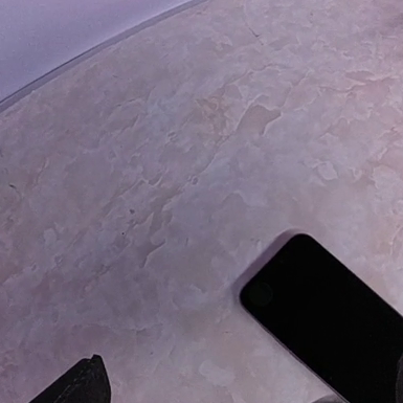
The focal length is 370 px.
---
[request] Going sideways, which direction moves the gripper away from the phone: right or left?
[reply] left
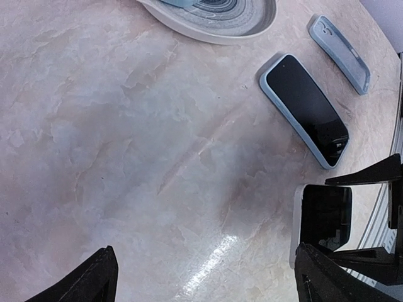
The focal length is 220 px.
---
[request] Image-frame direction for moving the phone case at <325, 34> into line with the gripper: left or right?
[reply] left
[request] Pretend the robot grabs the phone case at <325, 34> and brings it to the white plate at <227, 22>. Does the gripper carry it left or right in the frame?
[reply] left
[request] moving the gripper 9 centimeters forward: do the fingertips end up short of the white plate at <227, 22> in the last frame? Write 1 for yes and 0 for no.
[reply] 1
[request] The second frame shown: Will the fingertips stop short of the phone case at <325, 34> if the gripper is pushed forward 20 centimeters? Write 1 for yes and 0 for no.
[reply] 1
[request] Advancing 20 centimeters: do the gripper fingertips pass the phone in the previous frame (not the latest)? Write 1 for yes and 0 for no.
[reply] 1
